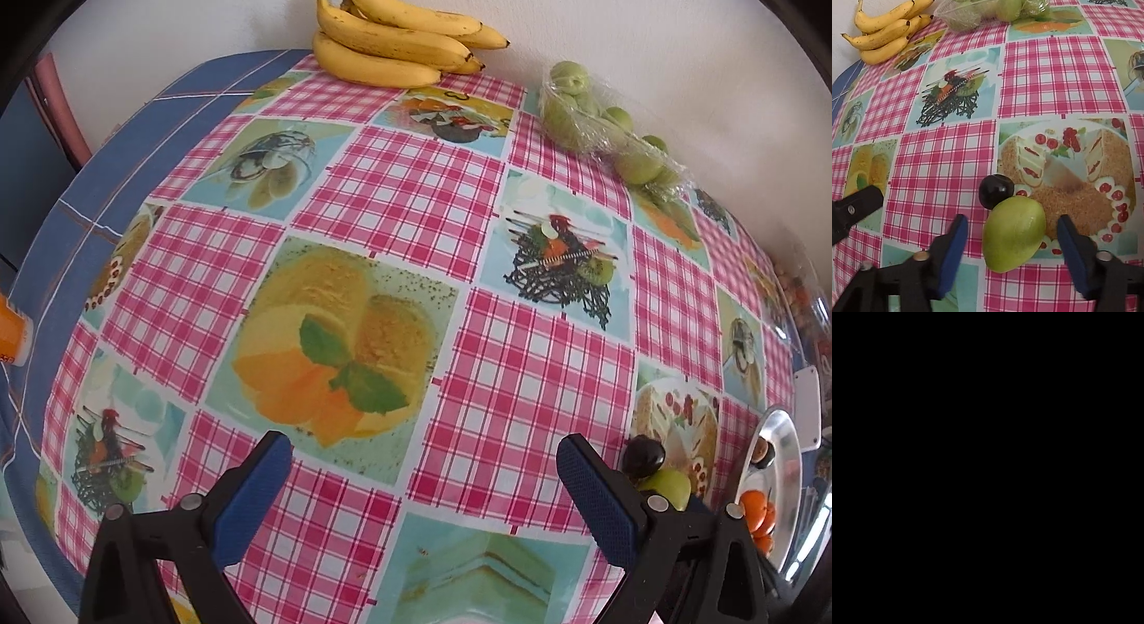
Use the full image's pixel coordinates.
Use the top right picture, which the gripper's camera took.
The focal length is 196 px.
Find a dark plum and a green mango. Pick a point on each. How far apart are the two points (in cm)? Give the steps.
Dark plum: pixel (996, 191), depth ≈ 13.5 cm
Green mango: pixel (1013, 233), depth ≈ 11.0 cm
Difference across the image ≈ 2.5 cm
Depth difference = 13.5 - 11.0 = 2.5 cm
Total distance = √(difference across the image² + depth difference²) = √(2.5² + 2.5²) = 3.5 cm
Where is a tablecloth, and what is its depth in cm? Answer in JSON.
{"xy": [1053, 77], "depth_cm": 18.5}
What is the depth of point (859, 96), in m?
0.293
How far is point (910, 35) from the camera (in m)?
0.313
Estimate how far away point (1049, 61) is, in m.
0.193
